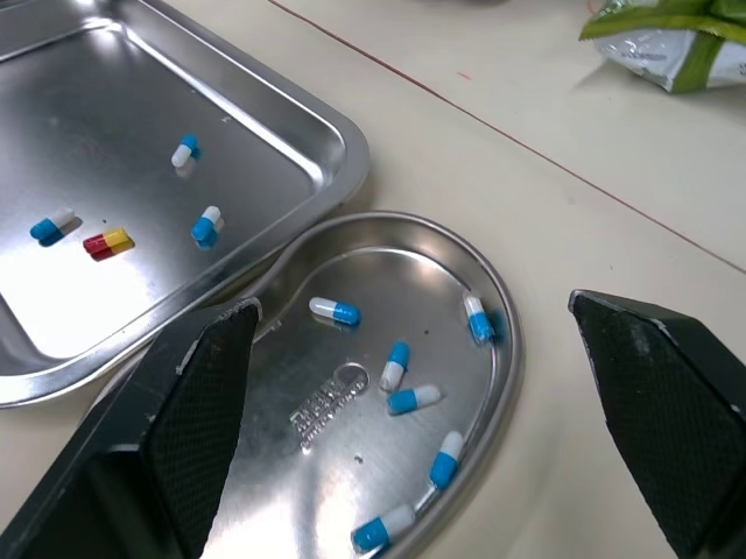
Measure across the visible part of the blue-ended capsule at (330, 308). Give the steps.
Actual size ≈ 2.3 cm
Edge pixels: (309, 302), (360, 318)
Apparent size = √((360 - 309)² + (318 - 302)²) = 53 px
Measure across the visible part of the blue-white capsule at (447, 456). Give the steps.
Actual size ≈ 2.0 cm
Edge pixels: (437, 488), (456, 432)
Apparent size = √((456 - 437)² + (488 - 432)²) = 59 px
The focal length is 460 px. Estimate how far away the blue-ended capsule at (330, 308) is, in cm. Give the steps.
Distance = focal length × actual size / apparent size = 460 × 2.3 / 53 = 20.0 cm
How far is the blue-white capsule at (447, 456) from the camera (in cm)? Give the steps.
Distance = focal length × actual size / apparent size = 460 × 2.0 / 59 = 15.6 cm
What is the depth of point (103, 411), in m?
0.060
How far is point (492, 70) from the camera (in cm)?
30.8
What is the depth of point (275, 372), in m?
0.184
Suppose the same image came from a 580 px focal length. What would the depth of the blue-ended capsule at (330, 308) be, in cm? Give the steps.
Distance = focal length × actual size / apparent size = 580 × 2.3 / 53 = 25.2 cm
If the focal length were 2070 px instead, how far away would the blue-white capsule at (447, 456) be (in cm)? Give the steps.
Distance = focal length × actual size / apparent size = 2070 × 2.0 / 59 = 70.2 cm
